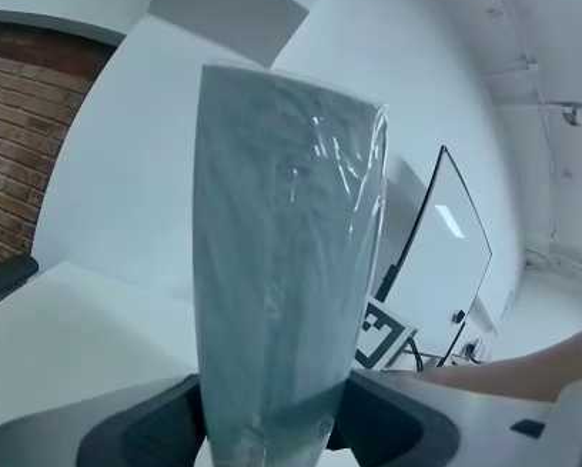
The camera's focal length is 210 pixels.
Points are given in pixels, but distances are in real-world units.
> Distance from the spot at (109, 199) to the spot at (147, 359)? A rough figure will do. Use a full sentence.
The segment joining the spot at (147, 359) and the spot at (109, 199) has a length of 41 cm.
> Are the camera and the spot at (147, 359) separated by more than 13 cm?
Yes
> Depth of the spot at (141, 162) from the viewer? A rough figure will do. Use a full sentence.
The distance from the camera to the spot at (141, 162) comes out to 47 cm.
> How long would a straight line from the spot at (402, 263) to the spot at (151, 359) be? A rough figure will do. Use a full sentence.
The 3D distance between the spot at (402, 263) and the spot at (151, 359) comes to 85 cm.
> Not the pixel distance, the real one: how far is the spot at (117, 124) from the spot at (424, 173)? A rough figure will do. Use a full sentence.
The spot at (424, 173) lies at a distance from the spot at (117, 124) of about 123 cm.
